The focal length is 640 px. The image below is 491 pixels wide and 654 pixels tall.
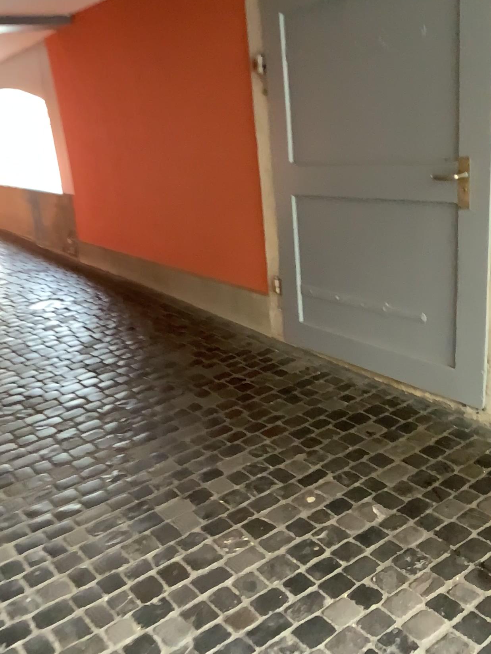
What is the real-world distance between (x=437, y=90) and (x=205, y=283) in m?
2.19

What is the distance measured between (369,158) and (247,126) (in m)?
0.95

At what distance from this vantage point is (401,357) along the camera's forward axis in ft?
9.82

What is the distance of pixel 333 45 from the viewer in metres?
2.81

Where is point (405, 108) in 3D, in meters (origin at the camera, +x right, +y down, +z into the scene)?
(0.65, -0.89, 2.60)

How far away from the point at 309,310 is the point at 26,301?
2.49 metres

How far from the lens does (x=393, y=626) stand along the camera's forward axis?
174cm

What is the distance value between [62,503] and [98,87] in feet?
11.7

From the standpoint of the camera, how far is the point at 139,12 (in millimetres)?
4061

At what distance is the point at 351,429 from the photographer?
2737mm

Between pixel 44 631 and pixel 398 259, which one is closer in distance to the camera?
pixel 44 631

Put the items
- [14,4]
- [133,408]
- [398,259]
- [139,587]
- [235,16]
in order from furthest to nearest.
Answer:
[14,4] → [235,16] → [133,408] → [398,259] → [139,587]

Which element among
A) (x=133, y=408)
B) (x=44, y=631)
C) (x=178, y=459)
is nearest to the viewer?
(x=44, y=631)

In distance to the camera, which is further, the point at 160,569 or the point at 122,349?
the point at 122,349

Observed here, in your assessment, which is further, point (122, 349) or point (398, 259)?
point (122, 349)

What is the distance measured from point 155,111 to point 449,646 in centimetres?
363

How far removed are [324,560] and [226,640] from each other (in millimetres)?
420

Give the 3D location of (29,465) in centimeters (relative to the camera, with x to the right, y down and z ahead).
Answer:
(-90, 58, 264)

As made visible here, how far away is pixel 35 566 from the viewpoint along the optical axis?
207 cm

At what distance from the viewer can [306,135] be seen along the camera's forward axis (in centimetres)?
311

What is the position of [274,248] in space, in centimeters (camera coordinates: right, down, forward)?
(16, -44, 357)

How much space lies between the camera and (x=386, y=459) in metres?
2.51

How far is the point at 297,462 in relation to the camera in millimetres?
2534
